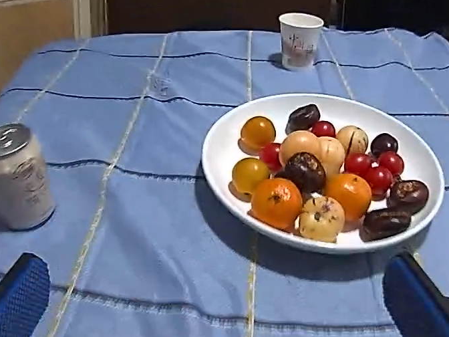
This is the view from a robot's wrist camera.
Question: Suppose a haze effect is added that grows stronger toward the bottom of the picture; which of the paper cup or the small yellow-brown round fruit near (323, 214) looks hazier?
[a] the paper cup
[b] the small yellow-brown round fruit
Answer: b

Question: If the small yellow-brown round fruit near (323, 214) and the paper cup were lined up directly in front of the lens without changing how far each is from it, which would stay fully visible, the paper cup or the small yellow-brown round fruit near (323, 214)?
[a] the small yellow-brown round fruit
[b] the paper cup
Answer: a

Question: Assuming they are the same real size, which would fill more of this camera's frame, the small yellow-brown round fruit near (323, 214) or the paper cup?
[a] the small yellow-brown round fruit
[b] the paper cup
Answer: a

